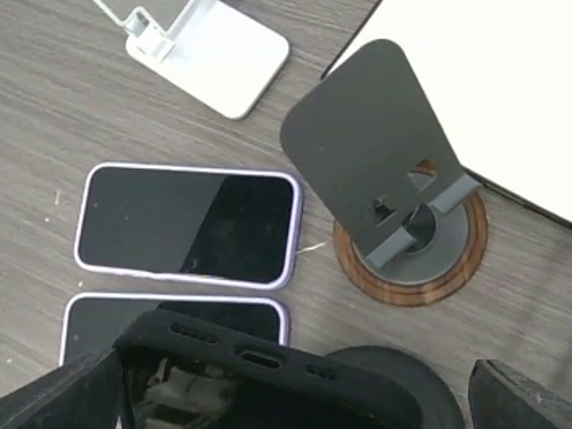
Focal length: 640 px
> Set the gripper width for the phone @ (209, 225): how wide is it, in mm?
about 74 millimeters
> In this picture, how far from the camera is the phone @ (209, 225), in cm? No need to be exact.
about 41 centimeters
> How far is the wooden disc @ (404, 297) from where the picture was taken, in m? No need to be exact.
about 0.38 meters
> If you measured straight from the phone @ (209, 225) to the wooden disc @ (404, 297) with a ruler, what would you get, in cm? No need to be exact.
about 13 centimeters
